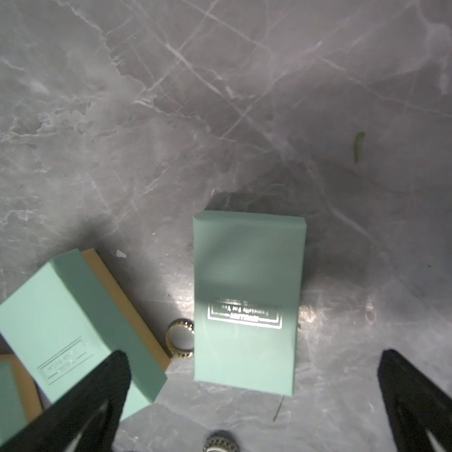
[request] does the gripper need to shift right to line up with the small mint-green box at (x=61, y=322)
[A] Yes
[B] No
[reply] B
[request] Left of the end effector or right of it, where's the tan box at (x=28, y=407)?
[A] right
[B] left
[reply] B
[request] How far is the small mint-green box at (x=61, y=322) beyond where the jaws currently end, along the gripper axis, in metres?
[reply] 0.025 metres
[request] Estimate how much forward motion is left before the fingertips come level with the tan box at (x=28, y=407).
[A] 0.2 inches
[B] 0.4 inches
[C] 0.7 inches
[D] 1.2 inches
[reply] D
